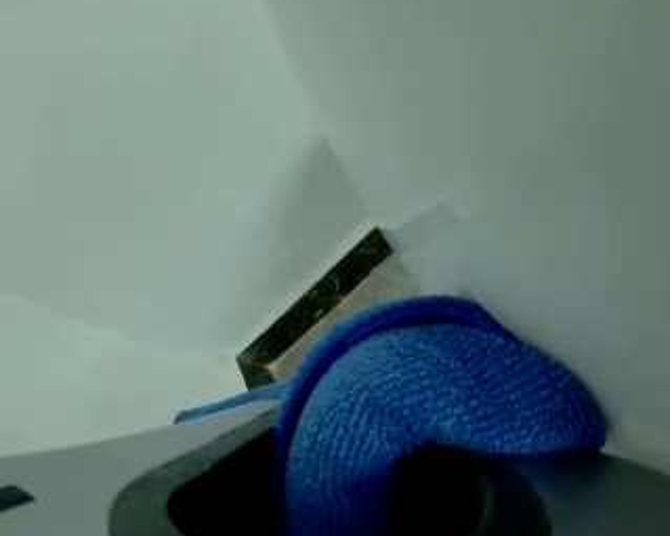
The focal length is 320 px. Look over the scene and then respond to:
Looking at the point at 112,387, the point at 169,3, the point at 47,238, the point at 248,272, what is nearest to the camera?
the point at 169,3

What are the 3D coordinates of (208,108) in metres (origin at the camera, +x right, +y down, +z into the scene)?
(-0.142, -0.178, 0.317)

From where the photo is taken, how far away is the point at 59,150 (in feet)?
0.844

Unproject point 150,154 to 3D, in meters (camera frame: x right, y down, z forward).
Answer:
(-0.208, -0.126, 0.314)

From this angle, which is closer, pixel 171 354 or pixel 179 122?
pixel 179 122

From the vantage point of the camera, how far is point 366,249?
609 millimetres

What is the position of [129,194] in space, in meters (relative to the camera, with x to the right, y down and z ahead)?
(-0.241, -0.084, 0.328)

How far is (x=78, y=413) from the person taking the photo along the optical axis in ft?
0.996

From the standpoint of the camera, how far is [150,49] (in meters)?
0.248

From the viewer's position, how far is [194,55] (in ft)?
0.898

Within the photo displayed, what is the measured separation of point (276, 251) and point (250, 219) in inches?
3.06

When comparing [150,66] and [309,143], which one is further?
[309,143]

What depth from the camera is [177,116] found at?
1.001 ft

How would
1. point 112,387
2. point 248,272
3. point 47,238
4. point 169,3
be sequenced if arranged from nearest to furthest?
point 169,3 < point 47,238 < point 112,387 < point 248,272

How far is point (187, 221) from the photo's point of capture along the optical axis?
1.281 feet

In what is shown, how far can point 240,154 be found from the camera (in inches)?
14.60

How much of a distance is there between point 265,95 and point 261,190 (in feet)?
0.413

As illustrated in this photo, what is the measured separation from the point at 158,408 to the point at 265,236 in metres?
0.301

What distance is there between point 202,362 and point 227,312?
127 mm

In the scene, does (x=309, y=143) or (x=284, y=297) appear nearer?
(x=309, y=143)

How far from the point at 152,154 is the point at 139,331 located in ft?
0.932

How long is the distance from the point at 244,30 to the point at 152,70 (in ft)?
0.346

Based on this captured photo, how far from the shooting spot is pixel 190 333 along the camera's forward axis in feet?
1.673
